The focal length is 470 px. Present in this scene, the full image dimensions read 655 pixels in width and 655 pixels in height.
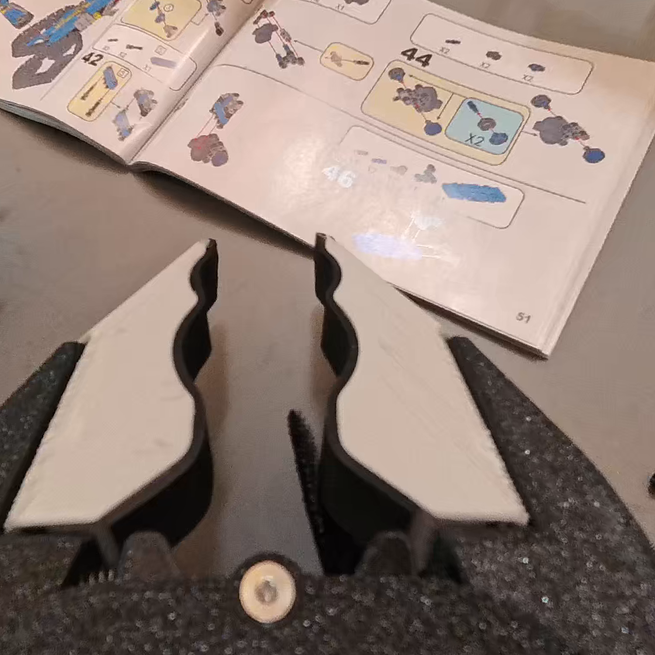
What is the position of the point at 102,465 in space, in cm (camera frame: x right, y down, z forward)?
(-3.4, 2.0, 6.8)

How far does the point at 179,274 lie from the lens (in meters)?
0.110

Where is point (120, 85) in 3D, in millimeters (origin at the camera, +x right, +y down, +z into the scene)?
(-98, -114, 202)

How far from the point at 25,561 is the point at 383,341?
0.222 feet

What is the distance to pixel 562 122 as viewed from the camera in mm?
184

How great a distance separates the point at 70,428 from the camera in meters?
0.072

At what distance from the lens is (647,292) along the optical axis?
0.162 metres

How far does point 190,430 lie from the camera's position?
0.074m

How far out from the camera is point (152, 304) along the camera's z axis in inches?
3.94

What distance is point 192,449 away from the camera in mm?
72

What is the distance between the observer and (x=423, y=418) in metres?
0.081

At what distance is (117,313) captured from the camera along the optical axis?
96 mm

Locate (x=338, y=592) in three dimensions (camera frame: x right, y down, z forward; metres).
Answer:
(0.001, 0.029, 0.054)
